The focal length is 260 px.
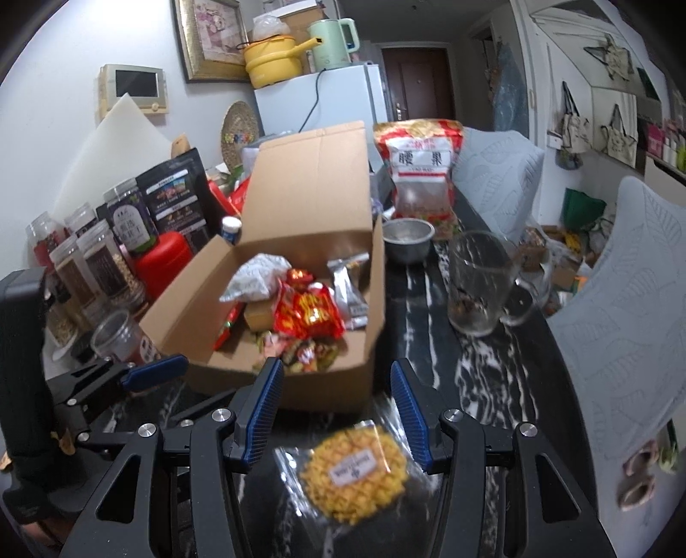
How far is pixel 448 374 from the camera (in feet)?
0.877

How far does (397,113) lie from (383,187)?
330.6cm

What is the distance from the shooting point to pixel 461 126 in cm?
37.6

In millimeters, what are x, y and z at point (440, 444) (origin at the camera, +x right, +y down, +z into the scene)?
(31, 47, 67)

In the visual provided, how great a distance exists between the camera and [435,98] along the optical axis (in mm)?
2690

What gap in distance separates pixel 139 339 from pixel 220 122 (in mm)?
842

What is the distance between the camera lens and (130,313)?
0.304 metres

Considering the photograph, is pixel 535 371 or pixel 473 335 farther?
pixel 473 335

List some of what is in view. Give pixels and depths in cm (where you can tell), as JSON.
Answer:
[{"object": "dark brown door", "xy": [418, 81], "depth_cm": 259.8}, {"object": "white fridge", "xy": [325, 99], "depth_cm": 81.4}, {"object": "small cream intercom screen", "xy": [133, 87]}]

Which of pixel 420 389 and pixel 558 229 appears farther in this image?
pixel 558 229

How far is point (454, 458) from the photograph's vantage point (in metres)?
0.058

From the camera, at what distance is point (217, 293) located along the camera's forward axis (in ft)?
1.215

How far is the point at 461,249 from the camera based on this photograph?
286mm

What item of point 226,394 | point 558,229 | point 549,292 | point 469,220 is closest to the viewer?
point 226,394

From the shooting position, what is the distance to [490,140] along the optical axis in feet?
1.945

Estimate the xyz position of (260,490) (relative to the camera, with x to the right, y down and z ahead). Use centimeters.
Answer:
(-7.6, 19.2, 19.6)

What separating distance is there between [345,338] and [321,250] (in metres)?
0.148

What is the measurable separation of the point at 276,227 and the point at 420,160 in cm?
28.0
